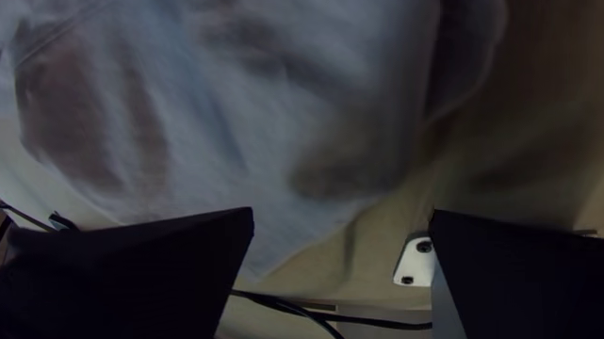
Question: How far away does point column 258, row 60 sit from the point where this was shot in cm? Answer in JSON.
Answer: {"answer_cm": 8.8}

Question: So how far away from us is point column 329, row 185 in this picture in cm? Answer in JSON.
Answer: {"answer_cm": 12.0}

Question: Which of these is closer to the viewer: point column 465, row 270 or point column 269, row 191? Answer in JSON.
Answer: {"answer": "point column 465, row 270"}

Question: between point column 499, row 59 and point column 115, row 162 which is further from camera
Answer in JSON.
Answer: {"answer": "point column 115, row 162"}

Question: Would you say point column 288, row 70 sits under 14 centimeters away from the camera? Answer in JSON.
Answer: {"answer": true}

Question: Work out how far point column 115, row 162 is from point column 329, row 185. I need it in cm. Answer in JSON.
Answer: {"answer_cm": 10.3}

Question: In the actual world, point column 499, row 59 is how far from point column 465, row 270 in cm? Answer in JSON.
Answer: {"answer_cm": 6.2}

